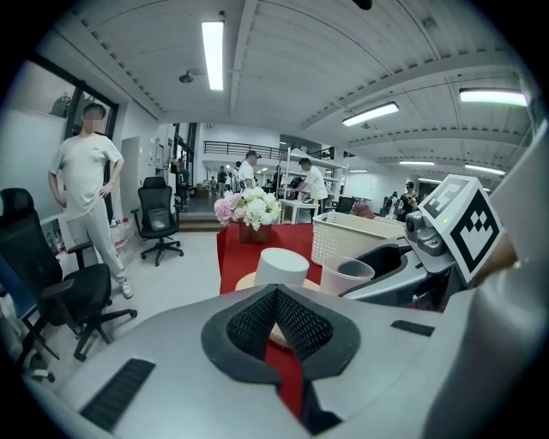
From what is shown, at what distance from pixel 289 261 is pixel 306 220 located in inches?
126.85

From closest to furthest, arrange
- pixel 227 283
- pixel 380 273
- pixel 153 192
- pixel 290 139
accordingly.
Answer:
1. pixel 380 273
2. pixel 227 283
3. pixel 153 192
4. pixel 290 139

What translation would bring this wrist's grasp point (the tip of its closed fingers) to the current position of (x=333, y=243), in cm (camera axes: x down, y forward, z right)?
(0.6, 22.8, 15.6)

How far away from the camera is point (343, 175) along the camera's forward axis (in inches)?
145.27

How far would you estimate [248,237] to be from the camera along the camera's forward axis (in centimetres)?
49.4

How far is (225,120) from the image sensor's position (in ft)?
8.697

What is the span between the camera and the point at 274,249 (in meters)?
0.227

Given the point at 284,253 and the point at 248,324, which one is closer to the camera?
the point at 248,324

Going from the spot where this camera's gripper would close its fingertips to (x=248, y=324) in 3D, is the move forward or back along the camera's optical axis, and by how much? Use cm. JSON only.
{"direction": "back", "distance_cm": 4.5}

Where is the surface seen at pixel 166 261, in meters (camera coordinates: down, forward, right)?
(0.539, 1.406, -1.432)

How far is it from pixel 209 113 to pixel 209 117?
88 mm

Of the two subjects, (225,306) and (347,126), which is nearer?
(225,306)

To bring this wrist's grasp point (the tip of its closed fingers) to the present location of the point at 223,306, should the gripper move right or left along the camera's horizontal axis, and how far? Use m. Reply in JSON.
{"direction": "left", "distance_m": 0.037}

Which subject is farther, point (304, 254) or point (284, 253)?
point (304, 254)

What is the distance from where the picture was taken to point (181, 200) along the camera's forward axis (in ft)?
10.344

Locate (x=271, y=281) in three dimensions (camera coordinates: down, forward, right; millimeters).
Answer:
(88, 180, -4)

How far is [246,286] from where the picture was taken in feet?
0.808

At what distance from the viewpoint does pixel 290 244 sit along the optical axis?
1.718ft

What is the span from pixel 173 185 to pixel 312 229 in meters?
3.332

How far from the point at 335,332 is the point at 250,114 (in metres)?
3.874

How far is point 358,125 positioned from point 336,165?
1188 millimetres

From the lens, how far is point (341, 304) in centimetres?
6.4

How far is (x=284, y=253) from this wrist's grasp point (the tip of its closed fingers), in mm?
114

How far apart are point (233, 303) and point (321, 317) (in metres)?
0.051

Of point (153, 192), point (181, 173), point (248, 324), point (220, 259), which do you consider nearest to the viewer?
point (248, 324)

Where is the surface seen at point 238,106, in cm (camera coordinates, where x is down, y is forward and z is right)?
(-263.2, 233.4, -80.0)

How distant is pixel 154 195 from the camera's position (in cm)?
147.1
